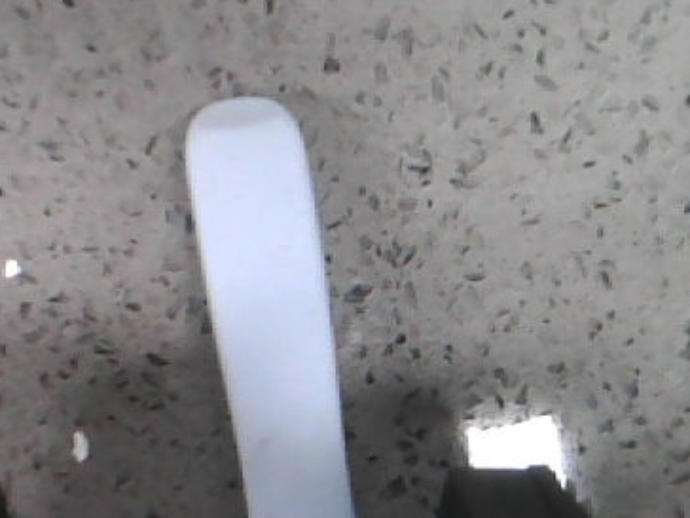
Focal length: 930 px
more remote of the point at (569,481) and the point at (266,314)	The point at (569,481)
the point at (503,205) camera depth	15.3 centimetres
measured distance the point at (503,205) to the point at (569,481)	4.4 centimetres
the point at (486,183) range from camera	15.3 centimetres
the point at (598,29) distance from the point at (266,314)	7.0 centimetres
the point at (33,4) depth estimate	14.5 centimetres
